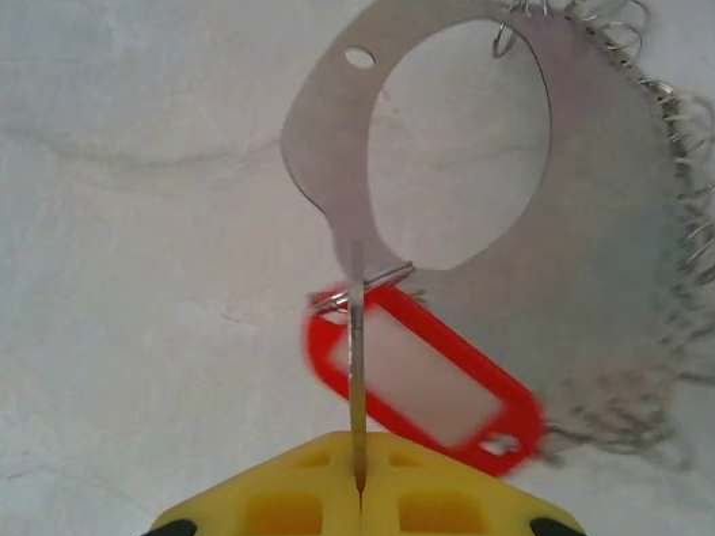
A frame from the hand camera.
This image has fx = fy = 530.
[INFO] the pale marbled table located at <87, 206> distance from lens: 25.6 cm
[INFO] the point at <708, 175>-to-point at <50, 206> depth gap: 8.0 cm
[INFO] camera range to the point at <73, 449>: 22.3 cm
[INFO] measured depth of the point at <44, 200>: 26.6 cm
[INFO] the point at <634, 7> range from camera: 20.6 cm
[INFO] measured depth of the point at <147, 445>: 21.4 cm
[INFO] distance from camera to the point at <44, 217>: 26.3 cm
